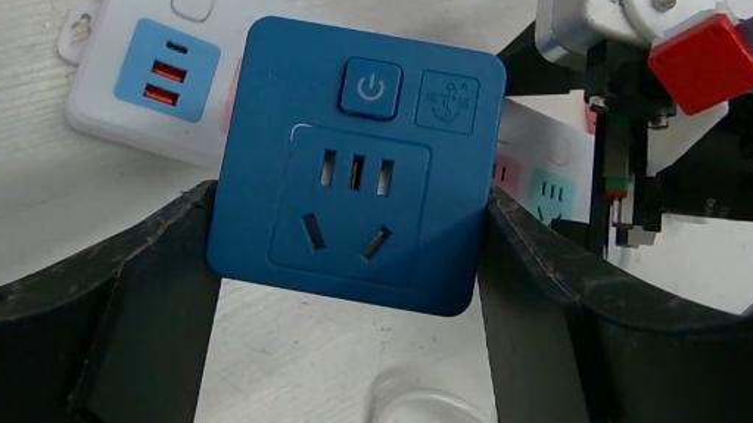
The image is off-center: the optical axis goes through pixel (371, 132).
Identify the blue square adapter plug and give its position relative to the camera as x, y, z in centimeters, using the axes x right, y down, z forward.
Answer: -0.4, 1.0, 12.9
where is the white power strip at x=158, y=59 relative to the camera? answer as x, y, z in centimeters, using x right, y down, z forward.
Answer: -9.4, -3.2, 25.4
